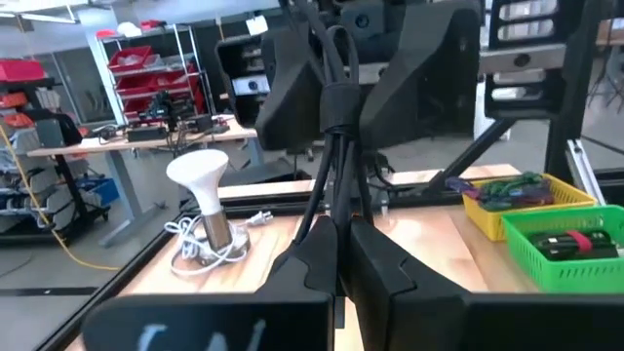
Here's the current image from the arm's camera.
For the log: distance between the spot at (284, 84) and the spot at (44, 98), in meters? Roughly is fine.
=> Roughly 3.03 meters
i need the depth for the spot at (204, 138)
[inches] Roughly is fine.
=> Roughly 74 inches
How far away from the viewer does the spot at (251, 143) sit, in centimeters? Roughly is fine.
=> Roughly 211 centimeters
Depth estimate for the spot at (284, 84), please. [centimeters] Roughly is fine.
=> Roughly 13 centimeters
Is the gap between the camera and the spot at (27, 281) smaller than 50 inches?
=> No
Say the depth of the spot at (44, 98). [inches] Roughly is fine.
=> Roughly 92 inches
